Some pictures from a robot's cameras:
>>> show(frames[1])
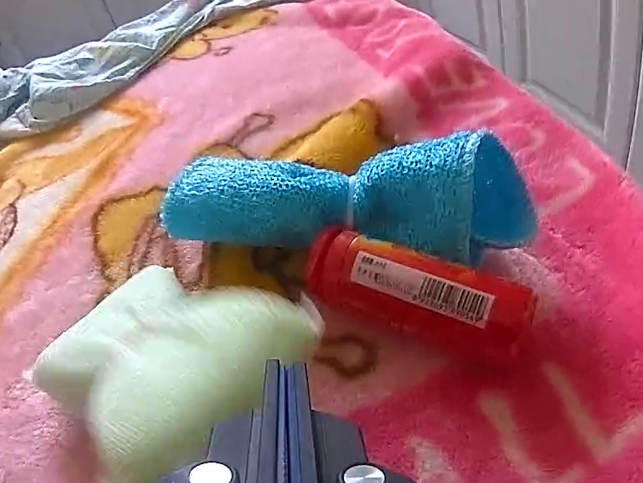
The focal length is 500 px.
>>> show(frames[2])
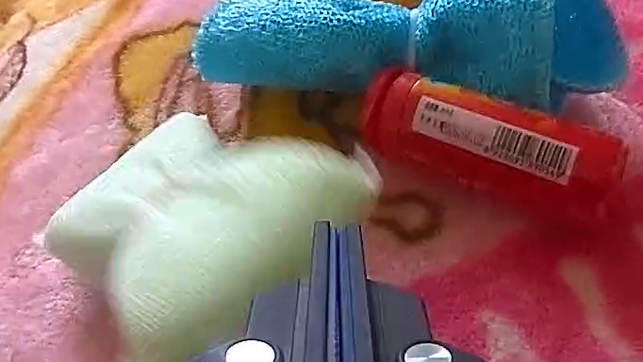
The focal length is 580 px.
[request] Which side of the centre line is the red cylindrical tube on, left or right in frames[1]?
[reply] right
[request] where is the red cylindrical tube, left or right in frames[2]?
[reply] right
